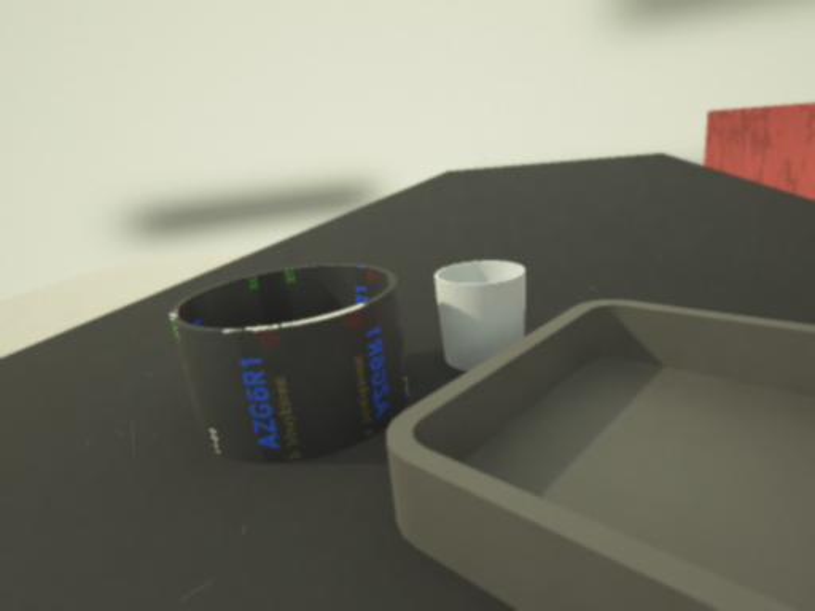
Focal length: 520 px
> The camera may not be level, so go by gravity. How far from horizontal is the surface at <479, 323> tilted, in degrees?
Around 88°.
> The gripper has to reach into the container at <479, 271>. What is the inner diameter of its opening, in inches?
Around 1.7 inches.
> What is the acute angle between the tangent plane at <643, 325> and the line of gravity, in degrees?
Around 0°.
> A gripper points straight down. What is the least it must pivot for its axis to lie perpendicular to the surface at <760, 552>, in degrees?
Around 0°.
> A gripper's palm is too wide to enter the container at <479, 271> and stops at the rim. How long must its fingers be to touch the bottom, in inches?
Around 1.5 inches.
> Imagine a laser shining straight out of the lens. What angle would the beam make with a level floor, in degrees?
Around 18°.
